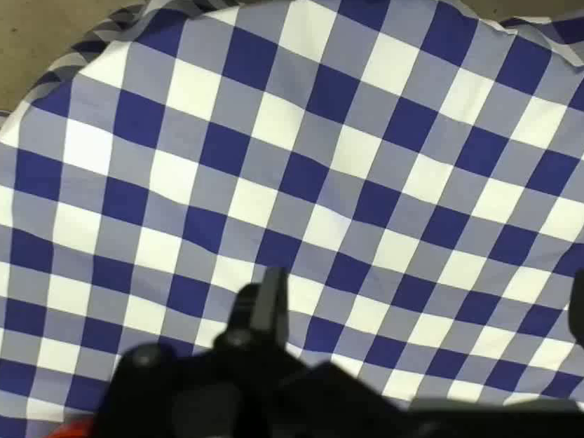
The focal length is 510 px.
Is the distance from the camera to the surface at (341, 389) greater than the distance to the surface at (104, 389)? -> no
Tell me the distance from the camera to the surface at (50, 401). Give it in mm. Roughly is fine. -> 637mm
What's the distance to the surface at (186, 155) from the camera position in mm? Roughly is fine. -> 495mm
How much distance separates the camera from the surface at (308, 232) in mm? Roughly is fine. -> 530mm
